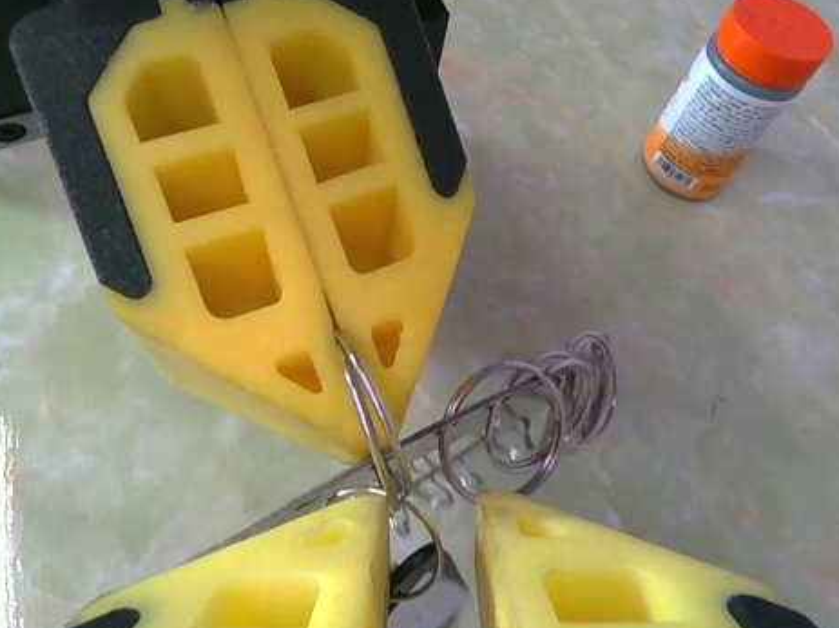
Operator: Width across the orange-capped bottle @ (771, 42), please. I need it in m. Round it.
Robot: 0.05
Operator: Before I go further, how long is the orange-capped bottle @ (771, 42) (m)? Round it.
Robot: 0.11
